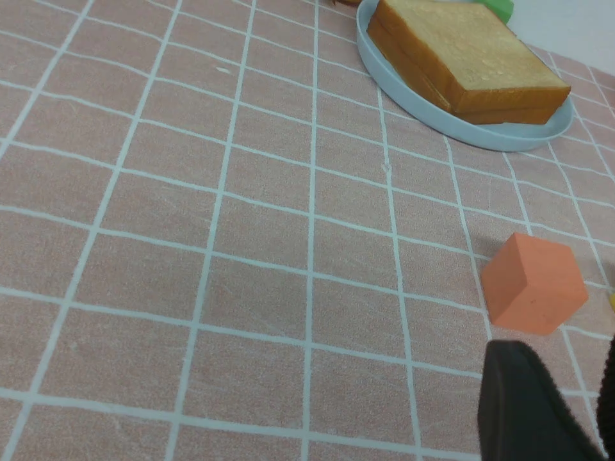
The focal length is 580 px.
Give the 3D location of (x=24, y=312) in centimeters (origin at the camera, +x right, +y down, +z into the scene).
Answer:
(-10.1, 2.9, 21.5)

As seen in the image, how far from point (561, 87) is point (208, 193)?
0.287m

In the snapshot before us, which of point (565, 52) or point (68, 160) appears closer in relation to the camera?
point (68, 160)

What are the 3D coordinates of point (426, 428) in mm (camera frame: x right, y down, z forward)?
(52, 87, 250)

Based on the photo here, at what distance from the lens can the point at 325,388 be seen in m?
0.243

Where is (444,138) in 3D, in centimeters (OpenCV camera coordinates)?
(10.0, -6.7, 41.9)

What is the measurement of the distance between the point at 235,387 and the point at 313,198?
129 mm

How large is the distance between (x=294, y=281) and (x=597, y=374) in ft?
0.553

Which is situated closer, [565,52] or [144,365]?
[144,365]

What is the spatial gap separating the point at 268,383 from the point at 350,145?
19.0 centimetres

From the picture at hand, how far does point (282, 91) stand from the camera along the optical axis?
15.18 inches

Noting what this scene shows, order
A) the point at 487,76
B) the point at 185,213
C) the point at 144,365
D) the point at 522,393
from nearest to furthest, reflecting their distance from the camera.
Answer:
the point at 522,393
the point at 144,365
the point at 185,213
the point at 487,76

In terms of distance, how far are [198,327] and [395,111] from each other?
255 millimetres

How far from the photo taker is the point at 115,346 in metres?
0.219

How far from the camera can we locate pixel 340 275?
0.958 feet

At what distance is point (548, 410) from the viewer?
0.291ft

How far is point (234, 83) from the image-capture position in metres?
0.369

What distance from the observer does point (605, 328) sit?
12.73 inches

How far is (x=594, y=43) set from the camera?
0.563m

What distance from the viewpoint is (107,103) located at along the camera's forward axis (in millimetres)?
308

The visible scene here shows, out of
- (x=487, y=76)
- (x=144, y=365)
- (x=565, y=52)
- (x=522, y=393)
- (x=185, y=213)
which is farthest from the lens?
(x=565, y=52)

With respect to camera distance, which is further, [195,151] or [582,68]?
[582,68]

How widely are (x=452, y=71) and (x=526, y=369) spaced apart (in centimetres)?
32.8
